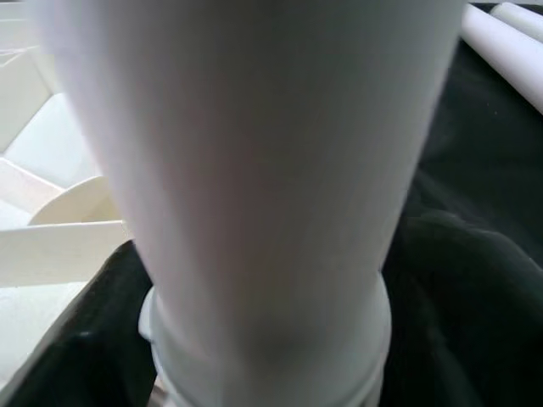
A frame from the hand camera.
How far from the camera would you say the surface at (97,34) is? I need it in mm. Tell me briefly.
Roughly 50 mm from the viewpoint.

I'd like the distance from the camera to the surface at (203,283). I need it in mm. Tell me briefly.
60 mm or so.

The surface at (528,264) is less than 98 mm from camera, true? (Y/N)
Y

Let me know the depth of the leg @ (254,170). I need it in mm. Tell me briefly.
Depth: 48 mm.

